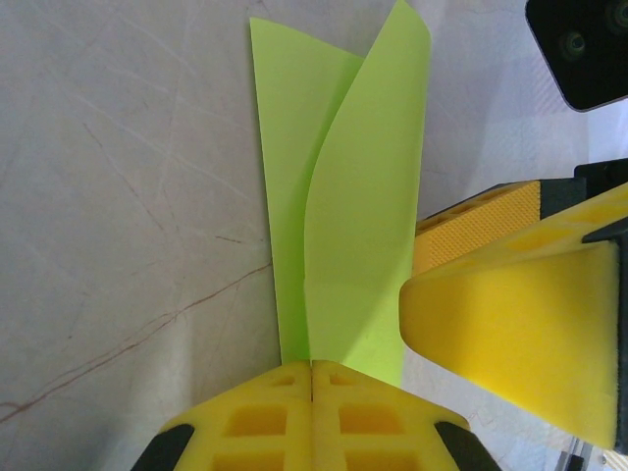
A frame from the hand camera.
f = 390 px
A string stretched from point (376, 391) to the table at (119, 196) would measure 6 centimeters.
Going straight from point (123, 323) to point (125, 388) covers 1 centimeter.
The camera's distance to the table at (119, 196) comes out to 7 centimeters.
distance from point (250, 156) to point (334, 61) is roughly 4 centimeters
